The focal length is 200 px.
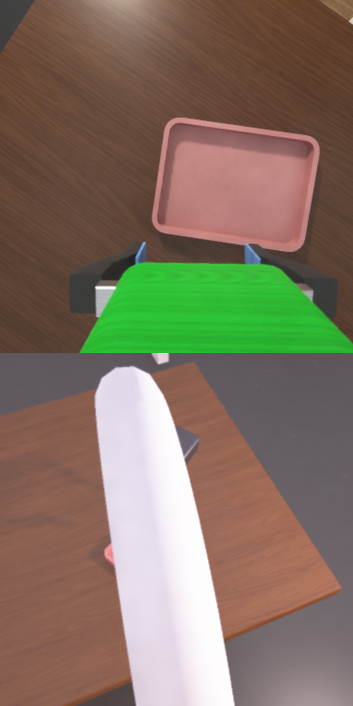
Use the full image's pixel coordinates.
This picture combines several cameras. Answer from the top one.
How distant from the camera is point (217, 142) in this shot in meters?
0.179

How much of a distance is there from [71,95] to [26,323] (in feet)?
0.734

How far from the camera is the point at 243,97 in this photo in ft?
0.592

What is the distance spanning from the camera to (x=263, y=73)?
0.179 m

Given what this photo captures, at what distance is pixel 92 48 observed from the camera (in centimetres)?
18.4

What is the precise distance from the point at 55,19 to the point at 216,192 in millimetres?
218

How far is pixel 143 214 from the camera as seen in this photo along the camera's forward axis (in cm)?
18.7

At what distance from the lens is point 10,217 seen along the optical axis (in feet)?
0.628

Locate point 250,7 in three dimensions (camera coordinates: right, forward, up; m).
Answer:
(0.067, 0.178, 0.152)

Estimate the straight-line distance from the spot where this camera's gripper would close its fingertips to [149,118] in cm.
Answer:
12.3

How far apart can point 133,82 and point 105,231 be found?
143 millimetres

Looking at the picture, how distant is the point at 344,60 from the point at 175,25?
6.16 inches

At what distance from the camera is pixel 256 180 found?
0.179 m

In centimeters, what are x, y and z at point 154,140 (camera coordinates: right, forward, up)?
(-2.1, 18.4, 3.4)

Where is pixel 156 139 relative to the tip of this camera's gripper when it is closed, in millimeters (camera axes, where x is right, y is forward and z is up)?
(-32, 45, 88)

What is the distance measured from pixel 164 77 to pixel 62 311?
0.795 ft

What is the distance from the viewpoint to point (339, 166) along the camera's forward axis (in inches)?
7.05

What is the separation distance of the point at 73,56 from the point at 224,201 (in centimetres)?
19.4

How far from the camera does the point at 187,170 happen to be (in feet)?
0.594

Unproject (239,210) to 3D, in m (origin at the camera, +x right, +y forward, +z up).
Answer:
(0.058, 0.180, -0.032)
